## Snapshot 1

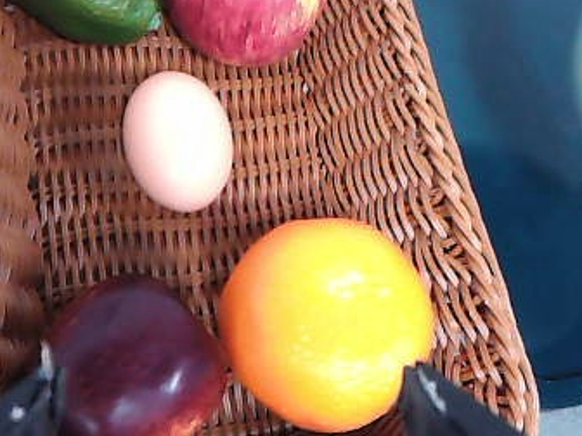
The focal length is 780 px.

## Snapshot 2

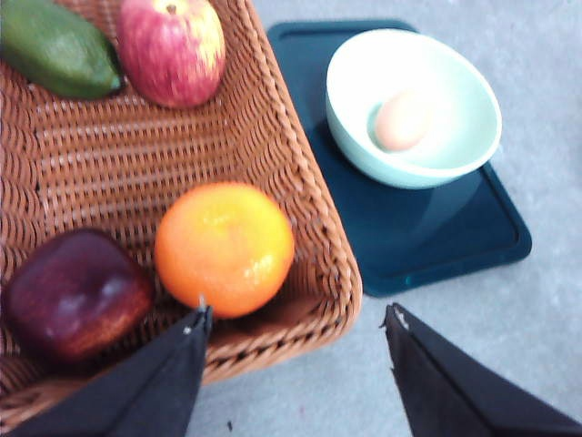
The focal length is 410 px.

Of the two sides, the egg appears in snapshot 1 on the left.
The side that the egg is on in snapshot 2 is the right.
